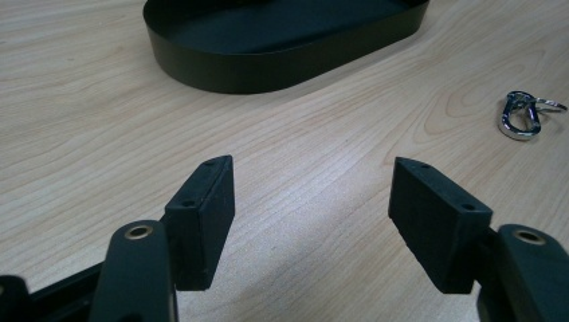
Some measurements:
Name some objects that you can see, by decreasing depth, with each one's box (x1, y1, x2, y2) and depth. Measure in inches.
- black oval tray: [144, 0, 428, 94]; 10.1 in
- silver metal carabiner: [498, 91, 568, 141]; 8.2 in

